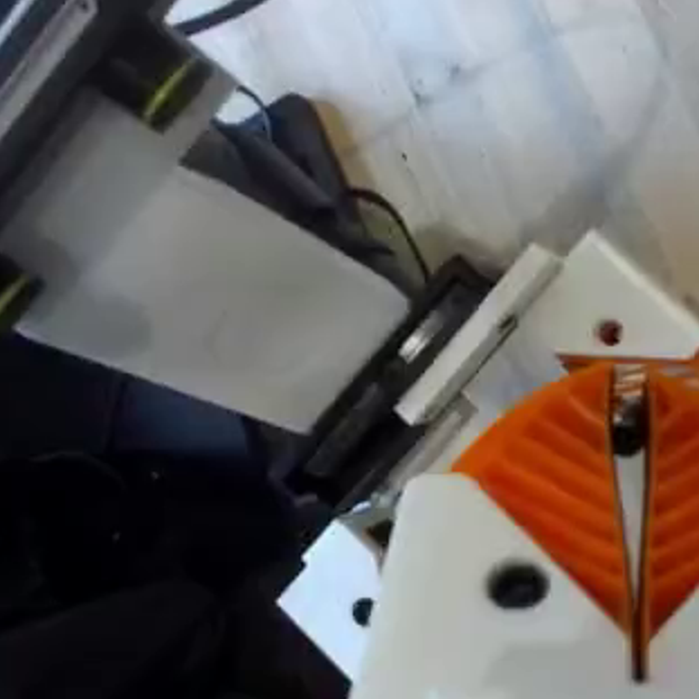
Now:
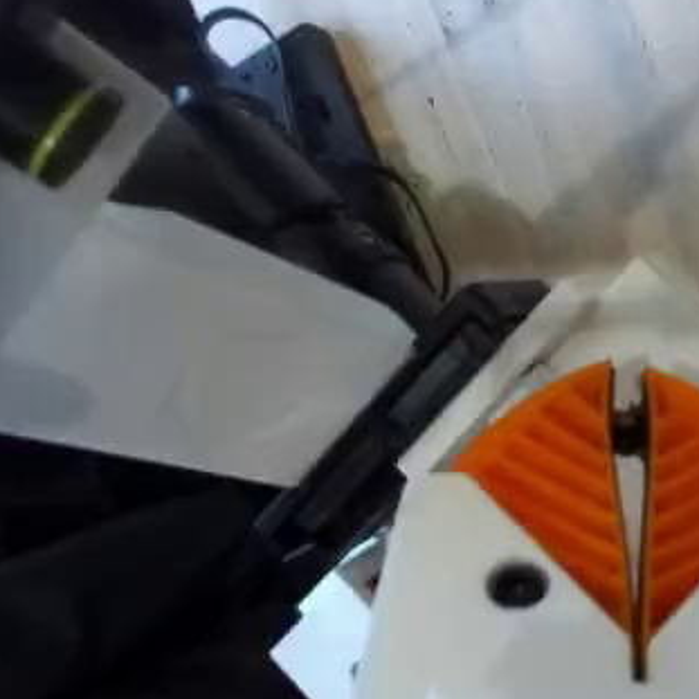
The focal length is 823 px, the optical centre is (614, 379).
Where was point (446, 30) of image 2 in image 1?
[416, 95]
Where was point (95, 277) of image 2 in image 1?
[169, 229]
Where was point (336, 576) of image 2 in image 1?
[339, 525]
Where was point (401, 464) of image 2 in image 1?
[399, 406]
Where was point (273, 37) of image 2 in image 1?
[262, 105]
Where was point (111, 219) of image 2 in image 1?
[184, 177]
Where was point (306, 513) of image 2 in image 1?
[314, 460]
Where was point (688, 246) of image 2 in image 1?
hidden
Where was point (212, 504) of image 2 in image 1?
[168, 593]
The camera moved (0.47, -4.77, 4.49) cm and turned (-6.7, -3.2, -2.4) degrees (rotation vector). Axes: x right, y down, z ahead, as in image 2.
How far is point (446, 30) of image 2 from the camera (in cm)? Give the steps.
Same point in image 1: (416, 95)
Lens distortion: small
Corrected for the turn = (416, 95) rotated by (6.7, 3.2, 2.4) degrees = (470, -21)
Disparity in y = -21 - 30 = -51 px
Pixels from centre = -21 - 379 = -400 px
Depth = (focal length * move down - pixels from centre * move ahead) / disparity = (823 * (-4.77) - (-400) * 4.49) / (-51) = (-3925.71 - (-1796)) / (-51) = -2129.71 / (-51) = 41.8 cm
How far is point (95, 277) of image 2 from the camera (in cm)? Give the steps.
Same point in image 1: (169, 229)
Lens distortion: small
Corrected for the turn = (169, 229) rotated by (6.7, 3.2, 2.4) degrees = (223, 115)
Disparity in y = 115 - 277 = -162 px
Pixels from centre = 115 - 379 = -264 px
Depth = (focal length * move down - pixels from centre * move ahead) / disparity = (823 * (-4.77) - (-264) * 4.49) / (-162) = (-3925.71 - (-1185.36)) / (-162) = -2740.35 / (-162) = 16.9 cm
